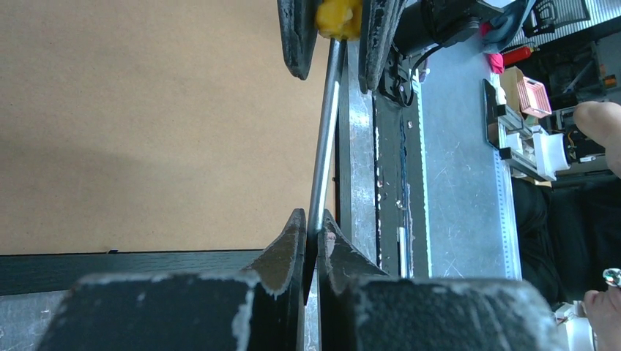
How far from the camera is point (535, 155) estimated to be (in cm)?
93.1

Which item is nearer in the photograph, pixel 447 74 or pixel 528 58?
pixel 447 74

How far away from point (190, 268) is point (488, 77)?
85.0 centimetres

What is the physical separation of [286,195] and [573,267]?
108.5 centimetres

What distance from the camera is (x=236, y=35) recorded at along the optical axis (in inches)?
10.56

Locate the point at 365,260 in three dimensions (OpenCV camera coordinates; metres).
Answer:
(0.014, 0.023, 0.088)

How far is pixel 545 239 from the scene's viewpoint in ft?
3.357

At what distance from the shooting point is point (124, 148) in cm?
19.7

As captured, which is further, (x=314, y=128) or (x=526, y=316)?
(x=314, y=128)

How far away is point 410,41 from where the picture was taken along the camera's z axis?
0.446 metres

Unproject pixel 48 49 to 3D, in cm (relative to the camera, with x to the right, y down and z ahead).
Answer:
(-15.1, -7.2, 17.7)

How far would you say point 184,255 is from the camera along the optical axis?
0.684 feet

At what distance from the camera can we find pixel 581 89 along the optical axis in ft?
13.305

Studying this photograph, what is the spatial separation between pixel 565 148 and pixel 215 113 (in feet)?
3.471

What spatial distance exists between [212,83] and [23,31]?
10.8 centimetres

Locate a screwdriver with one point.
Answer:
[323,146]

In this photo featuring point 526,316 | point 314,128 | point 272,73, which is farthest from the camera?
point 314,128

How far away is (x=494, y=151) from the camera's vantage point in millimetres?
754
